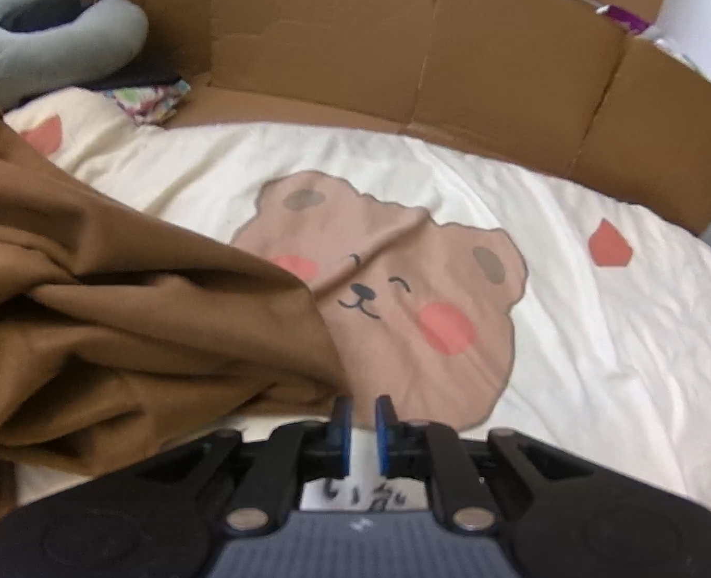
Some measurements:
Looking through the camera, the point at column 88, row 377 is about 12.9 cm away.
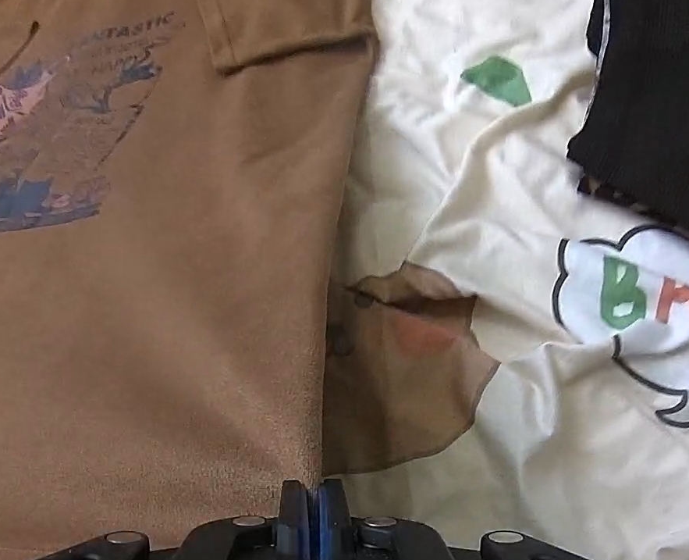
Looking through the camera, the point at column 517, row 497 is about 26.9 cm away.
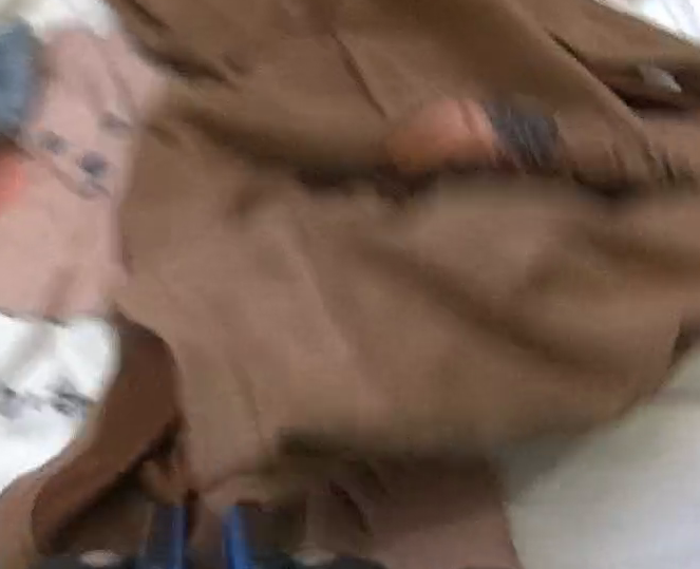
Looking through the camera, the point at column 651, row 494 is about 41.7 cm away.
